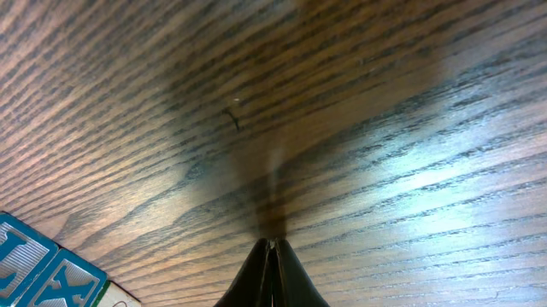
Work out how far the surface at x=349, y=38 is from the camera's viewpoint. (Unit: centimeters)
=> 5.0
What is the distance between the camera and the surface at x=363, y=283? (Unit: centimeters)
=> 10.7
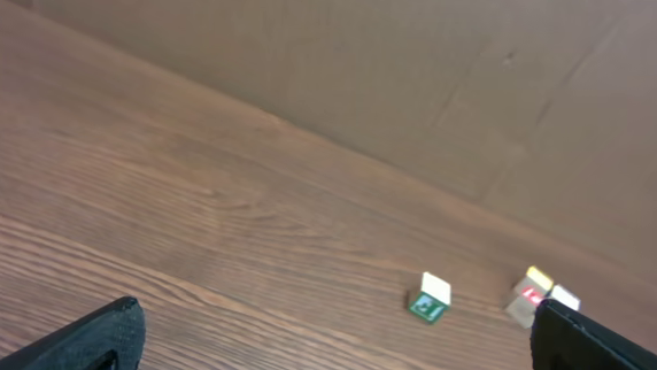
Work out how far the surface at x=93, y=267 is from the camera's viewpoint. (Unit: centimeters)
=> 26.3
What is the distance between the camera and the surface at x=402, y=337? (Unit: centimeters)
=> 32.6
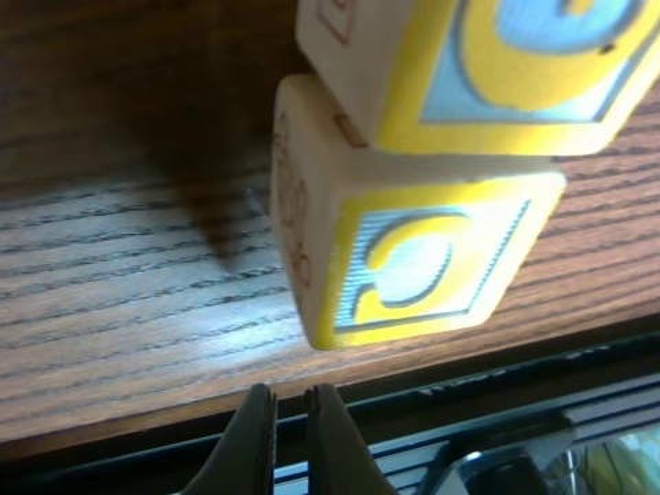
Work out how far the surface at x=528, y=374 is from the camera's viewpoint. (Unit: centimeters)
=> 14.8
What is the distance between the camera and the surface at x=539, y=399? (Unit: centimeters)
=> 14.1
